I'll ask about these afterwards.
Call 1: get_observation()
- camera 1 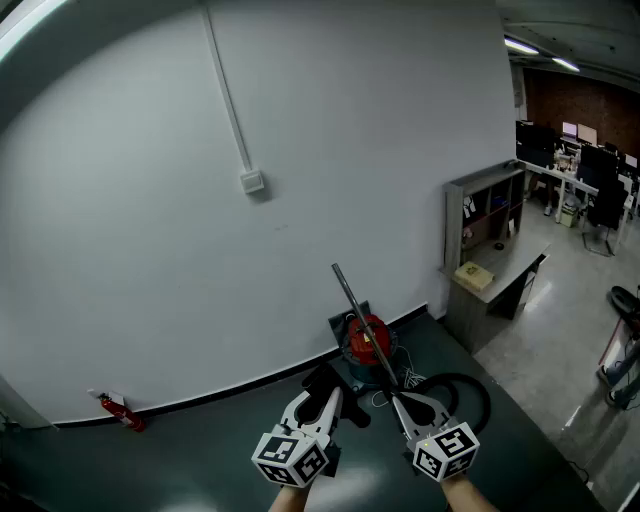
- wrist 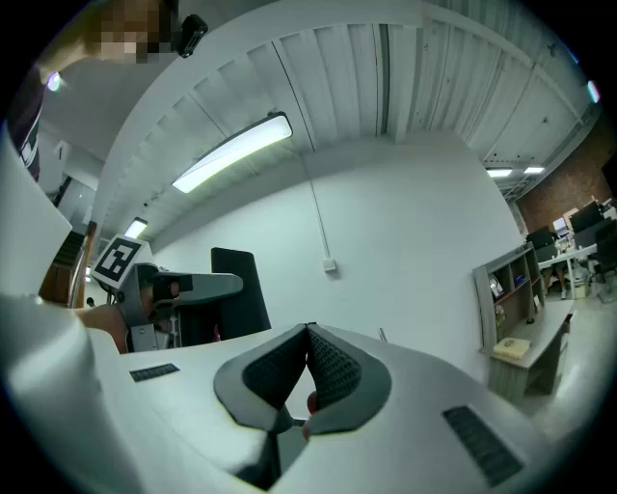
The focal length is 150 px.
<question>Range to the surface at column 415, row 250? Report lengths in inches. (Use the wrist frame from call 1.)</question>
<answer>37.2</answer>
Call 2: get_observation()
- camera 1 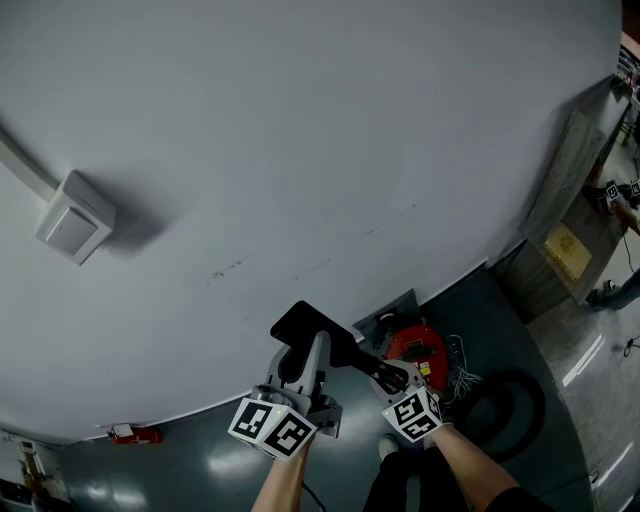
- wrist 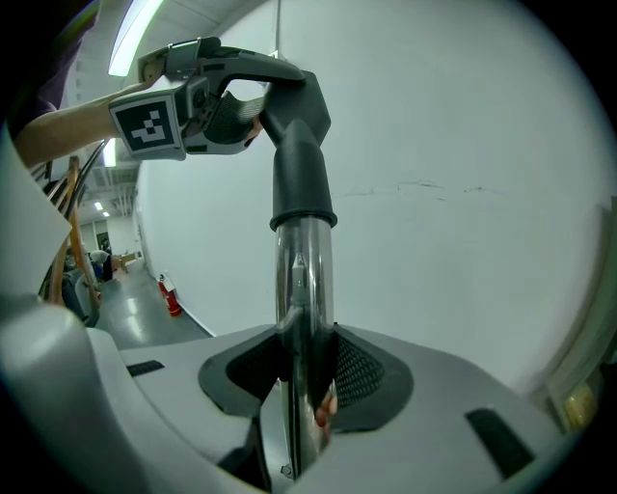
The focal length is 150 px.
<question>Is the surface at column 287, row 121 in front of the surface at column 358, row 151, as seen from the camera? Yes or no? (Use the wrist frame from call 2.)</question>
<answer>yes</answer>
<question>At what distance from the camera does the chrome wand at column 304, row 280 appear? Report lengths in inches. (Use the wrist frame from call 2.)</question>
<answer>3.4</answer>
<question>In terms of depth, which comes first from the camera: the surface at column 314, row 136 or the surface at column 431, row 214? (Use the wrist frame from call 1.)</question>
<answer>surface at column 431, row 214</answer>
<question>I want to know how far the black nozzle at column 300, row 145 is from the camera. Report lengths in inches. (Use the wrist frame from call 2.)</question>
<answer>4.0</answer>
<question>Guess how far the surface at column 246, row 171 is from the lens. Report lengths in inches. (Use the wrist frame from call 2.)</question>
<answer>15.4</answer>
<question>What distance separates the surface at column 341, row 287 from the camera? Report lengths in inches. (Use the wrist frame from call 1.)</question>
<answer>40.5</answer>
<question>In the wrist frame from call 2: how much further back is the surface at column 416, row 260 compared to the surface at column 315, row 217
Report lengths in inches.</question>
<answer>6.3</answer>
